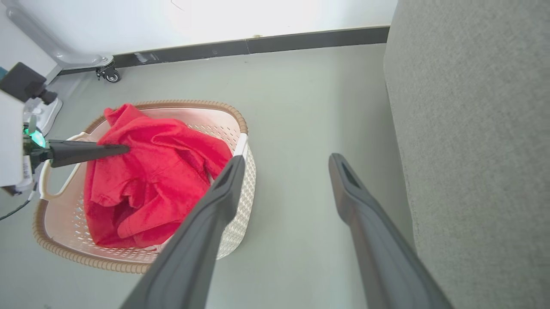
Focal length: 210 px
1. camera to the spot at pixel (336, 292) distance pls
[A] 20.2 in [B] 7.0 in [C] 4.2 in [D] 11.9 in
D
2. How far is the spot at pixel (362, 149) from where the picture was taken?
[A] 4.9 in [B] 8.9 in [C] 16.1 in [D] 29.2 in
C
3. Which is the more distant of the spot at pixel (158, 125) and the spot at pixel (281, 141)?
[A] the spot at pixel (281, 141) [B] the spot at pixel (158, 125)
A
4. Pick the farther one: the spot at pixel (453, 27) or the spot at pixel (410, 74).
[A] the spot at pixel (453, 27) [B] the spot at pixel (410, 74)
B
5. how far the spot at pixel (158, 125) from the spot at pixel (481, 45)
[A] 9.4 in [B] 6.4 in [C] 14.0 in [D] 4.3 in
C
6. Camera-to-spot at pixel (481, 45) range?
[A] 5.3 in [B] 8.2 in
A
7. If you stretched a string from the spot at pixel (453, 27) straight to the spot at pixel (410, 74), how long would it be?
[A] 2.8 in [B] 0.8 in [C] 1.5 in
A
